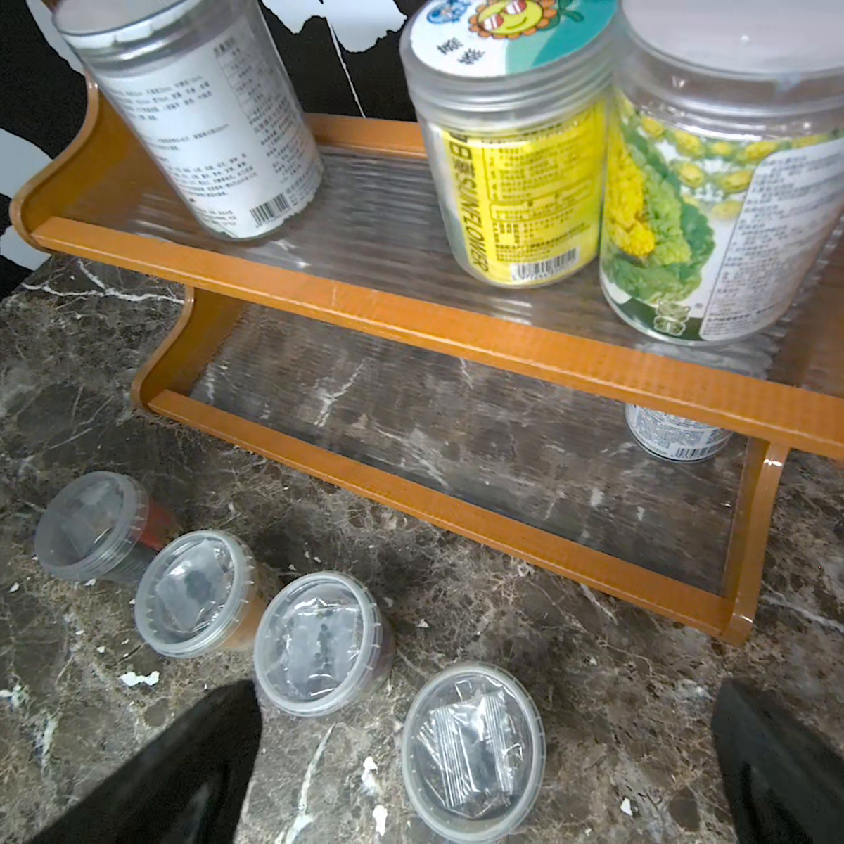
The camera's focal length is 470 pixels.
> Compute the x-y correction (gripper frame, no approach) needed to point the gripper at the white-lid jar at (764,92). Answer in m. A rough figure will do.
0.07 metres to the right, 0.11 metres up.
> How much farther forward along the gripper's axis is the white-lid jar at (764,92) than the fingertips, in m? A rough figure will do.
~0.08 metres.
